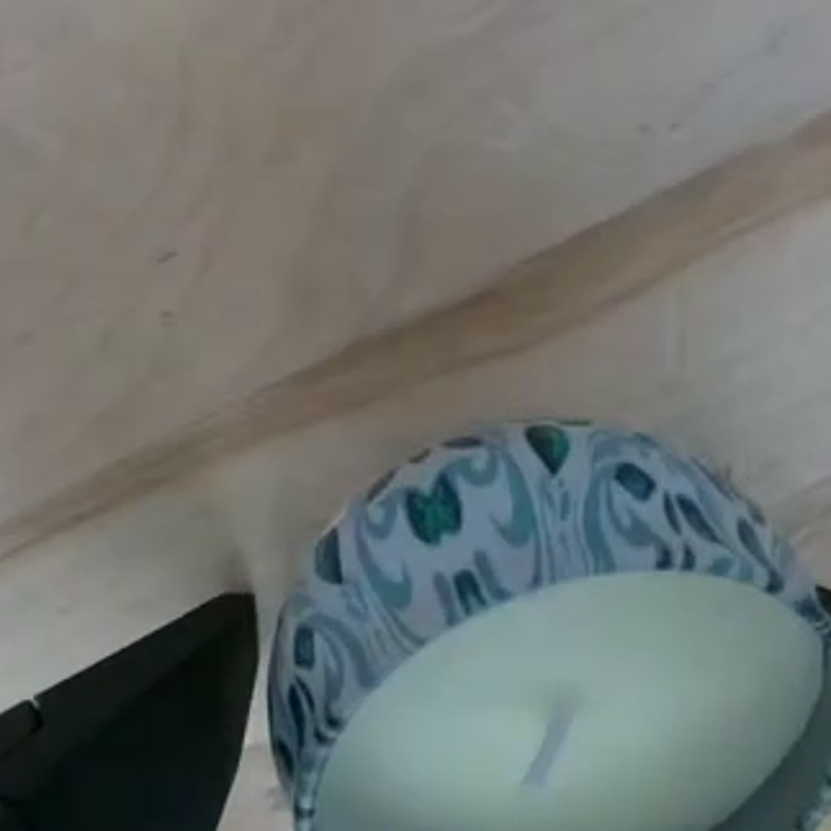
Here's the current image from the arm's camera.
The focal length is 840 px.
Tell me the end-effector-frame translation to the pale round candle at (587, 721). Right 0.3 inches / down 0.2 inches / back 0.6 inches.
